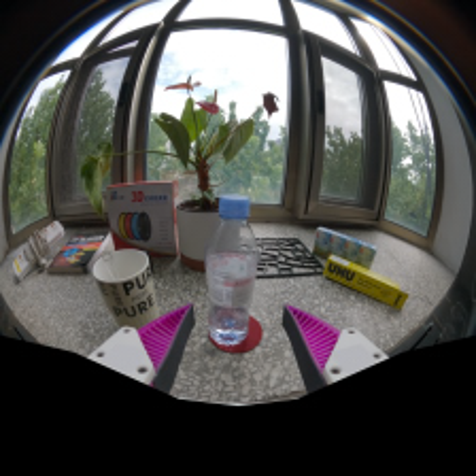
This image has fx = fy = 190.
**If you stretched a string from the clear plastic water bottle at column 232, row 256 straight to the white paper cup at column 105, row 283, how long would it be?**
6 inches

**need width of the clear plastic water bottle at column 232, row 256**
2 inches

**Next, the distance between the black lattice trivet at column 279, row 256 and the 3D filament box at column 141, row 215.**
16 inches

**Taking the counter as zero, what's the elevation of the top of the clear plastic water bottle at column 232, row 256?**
8 inches

